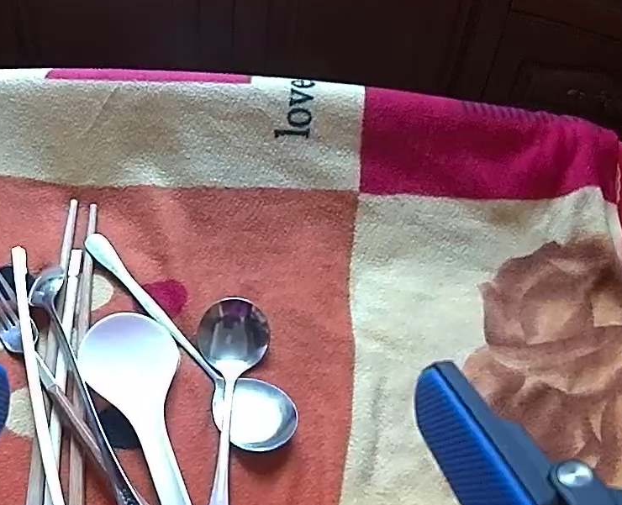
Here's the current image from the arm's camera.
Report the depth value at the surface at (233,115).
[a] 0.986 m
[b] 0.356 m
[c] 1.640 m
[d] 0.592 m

[b] 0.356 m

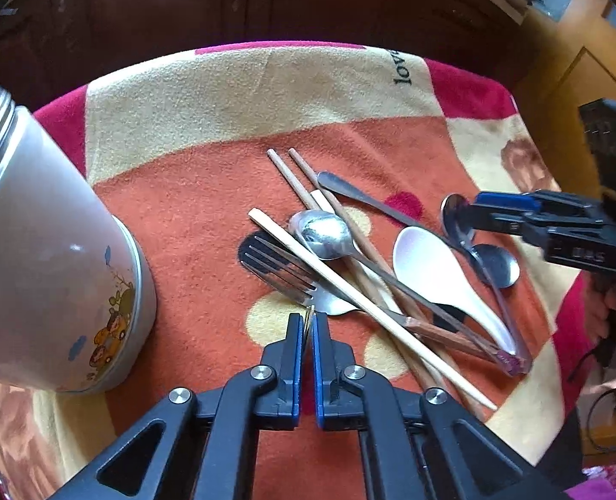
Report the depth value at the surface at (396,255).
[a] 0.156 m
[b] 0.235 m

[a] 0.156 m

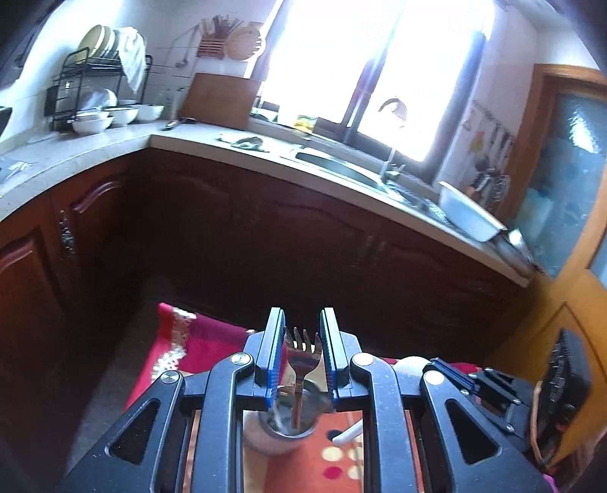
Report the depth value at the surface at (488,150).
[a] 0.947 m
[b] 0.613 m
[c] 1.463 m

[a] 0.947 m

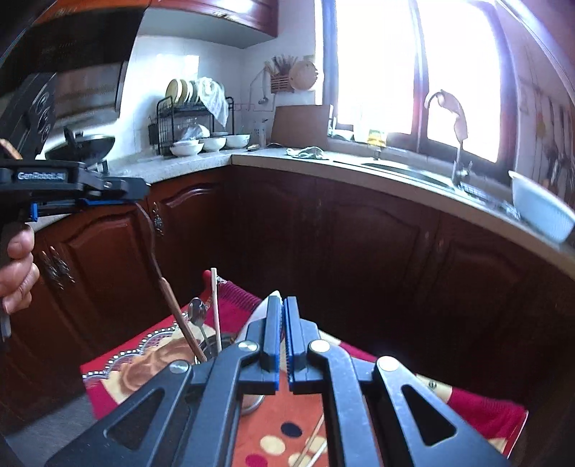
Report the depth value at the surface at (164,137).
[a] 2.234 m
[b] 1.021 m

[b] 1.021 m

